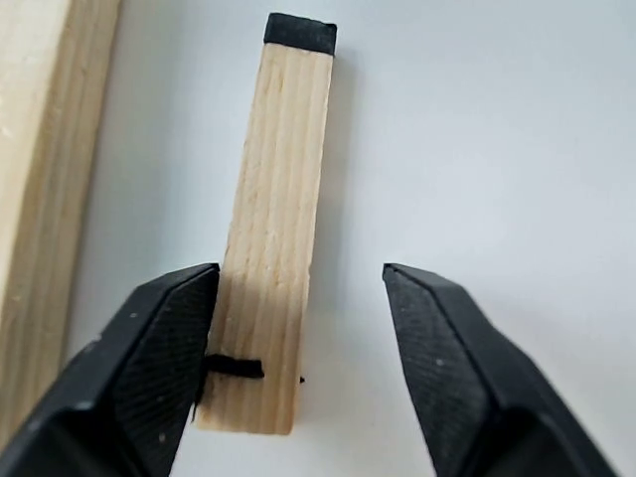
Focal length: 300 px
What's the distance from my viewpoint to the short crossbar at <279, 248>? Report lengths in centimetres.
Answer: ~9.8 cm
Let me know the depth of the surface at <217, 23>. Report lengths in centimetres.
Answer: ~12.4 cm
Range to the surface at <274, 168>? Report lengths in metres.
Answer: ~0.103 m
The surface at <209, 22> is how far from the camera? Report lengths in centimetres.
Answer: ~12.4 cm
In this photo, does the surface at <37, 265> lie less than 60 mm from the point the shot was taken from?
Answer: no
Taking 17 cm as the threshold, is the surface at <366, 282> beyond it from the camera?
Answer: no
